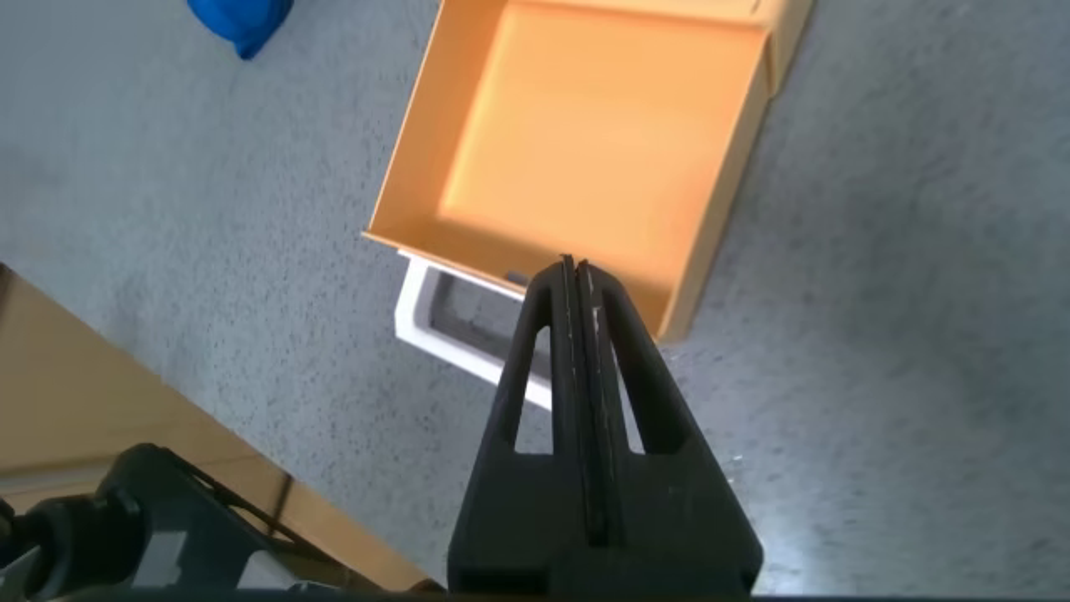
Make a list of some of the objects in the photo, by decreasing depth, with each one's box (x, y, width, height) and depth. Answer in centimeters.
white plastic frame: [395, 251, 157, 159], 35.0 cm
orange box: [366, 0, 443, 341], 33.4 cm

